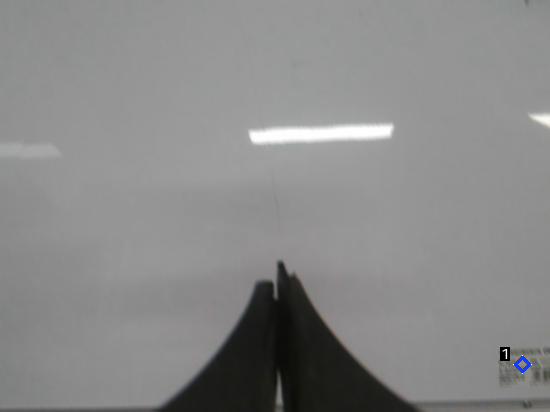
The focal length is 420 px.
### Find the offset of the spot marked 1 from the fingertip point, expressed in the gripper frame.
17.2 centimeters to the right, 14.5 centimeters down and 14.2 centimeters forward in the gripper frame.

